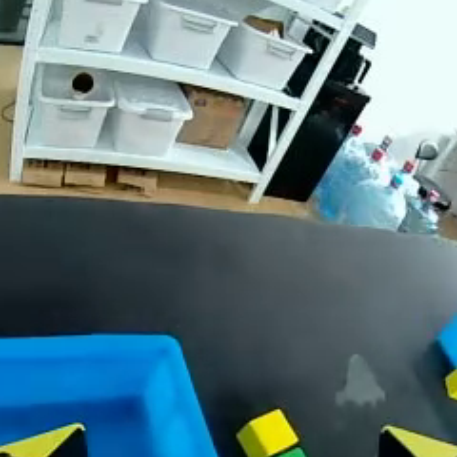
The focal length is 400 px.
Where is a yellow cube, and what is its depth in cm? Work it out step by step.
Location: (265, 435)
Edges: (244, 448), (289, 423)
Size in pixels = √((289 - 244)² + (448 - 423)²) = 51 px
Real size ≈ 3.9 cm
Depth = focal length · real size / size in pixels = 400 · 3.9 / 51 = 30.6 cm
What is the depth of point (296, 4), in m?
1.180
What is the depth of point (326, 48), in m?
1.402
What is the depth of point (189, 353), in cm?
33.8
